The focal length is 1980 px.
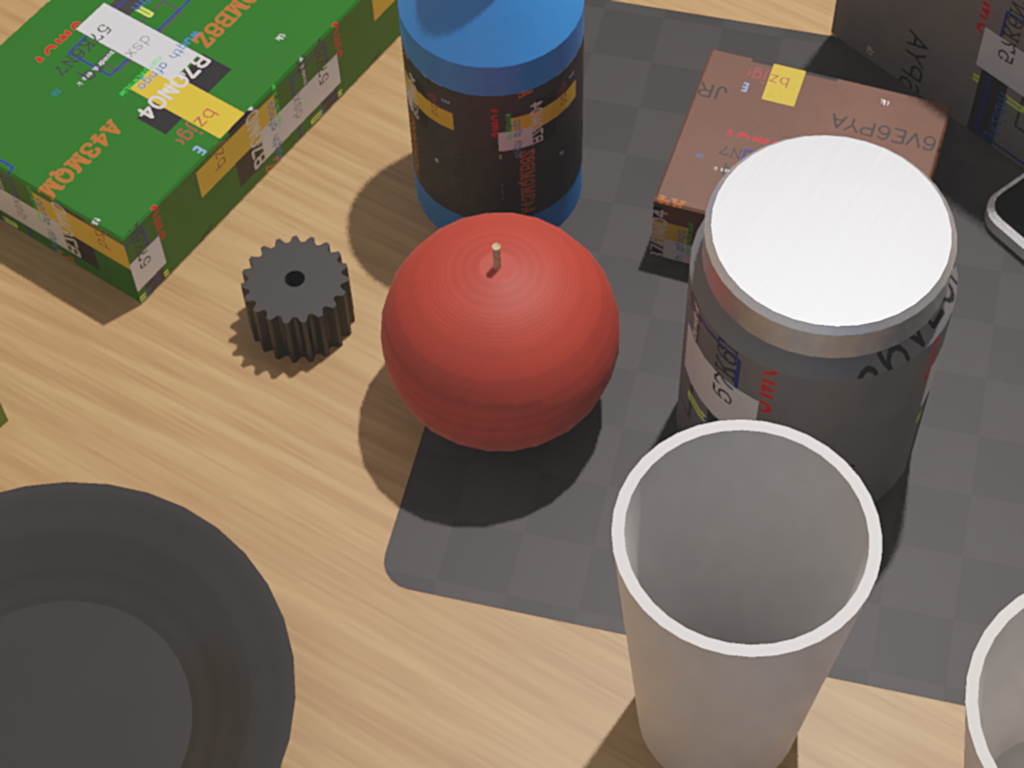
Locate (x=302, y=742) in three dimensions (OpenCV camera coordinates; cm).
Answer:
(-6.2, 10.7, 59.1)

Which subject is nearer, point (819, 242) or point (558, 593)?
point (819, 242)

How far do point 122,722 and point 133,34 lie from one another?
249 mm

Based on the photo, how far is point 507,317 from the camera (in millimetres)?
591

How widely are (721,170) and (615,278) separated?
5.2 centimetres

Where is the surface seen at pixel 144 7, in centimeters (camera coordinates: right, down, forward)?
(-13.1, -13.4, 70.5)

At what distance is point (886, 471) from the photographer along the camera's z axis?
2.002 ft

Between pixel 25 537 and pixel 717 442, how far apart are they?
22.8 centimetres

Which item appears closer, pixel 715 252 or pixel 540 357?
pixel 715 252

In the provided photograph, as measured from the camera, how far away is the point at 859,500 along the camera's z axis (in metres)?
0.504

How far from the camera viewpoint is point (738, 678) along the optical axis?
49.5 centimetres

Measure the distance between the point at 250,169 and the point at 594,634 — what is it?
212mm

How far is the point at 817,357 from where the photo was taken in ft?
1.809

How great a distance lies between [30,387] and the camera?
0.662 metres

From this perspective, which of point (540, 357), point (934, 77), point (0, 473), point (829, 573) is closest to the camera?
point (829, 573)

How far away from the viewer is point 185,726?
0.590 meters

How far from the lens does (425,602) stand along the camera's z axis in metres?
0.615
